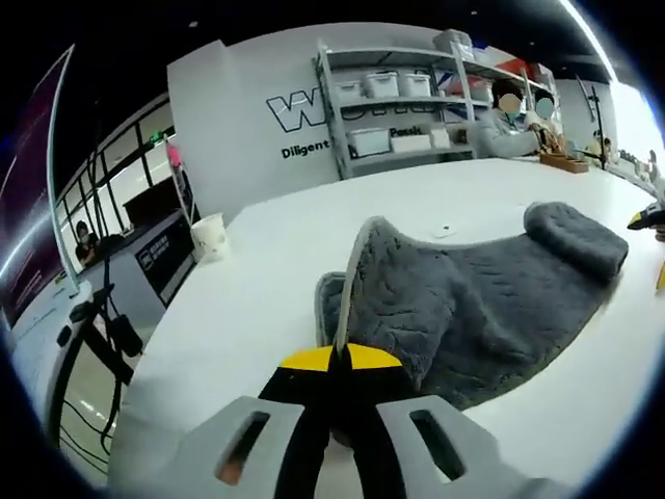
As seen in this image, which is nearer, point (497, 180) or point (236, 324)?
point (236, 324)

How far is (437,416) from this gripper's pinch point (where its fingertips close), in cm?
8.2

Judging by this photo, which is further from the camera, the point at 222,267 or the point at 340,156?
the point at 340,156

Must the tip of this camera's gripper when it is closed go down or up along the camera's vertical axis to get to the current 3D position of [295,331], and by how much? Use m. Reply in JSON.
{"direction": "down", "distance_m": 0.032}

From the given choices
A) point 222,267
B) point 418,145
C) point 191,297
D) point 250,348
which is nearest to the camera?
point 250,348

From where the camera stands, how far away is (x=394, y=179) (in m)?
0.713

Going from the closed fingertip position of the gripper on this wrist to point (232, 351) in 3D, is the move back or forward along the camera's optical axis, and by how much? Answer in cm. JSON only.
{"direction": "forward", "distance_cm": 6.8}

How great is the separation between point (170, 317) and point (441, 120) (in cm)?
315.7

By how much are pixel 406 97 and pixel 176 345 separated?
2.240m

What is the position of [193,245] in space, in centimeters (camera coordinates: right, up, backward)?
(-160.3, 3.4, -209.4)

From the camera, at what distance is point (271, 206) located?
733 millimetres

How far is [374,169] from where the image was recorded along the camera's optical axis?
2384 millimetres

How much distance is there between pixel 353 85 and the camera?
166.2 cm

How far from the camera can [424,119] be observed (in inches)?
90.36

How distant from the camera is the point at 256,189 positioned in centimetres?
229.0

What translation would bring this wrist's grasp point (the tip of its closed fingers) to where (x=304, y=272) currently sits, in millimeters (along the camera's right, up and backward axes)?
(-42, 17, -179)

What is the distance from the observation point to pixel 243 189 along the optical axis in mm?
2240

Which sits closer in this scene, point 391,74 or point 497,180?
point 497,180

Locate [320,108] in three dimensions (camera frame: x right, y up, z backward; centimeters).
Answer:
(-18.3, 156.5, -210.0)

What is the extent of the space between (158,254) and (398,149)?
8.309 ft

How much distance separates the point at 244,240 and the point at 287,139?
2.095m

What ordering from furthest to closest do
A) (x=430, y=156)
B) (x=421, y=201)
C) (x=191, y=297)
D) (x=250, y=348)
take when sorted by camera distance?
(x=430, y=156), (x=421, y=201), (x=191, y=297), (x=250, y=348)

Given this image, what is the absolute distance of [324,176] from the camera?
95.55 inches

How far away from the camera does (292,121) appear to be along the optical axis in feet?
6.897

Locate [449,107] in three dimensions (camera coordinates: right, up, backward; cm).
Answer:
(148.9, 186.9, -219.2)

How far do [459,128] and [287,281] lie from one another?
3.011 meters

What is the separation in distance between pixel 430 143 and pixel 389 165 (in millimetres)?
570
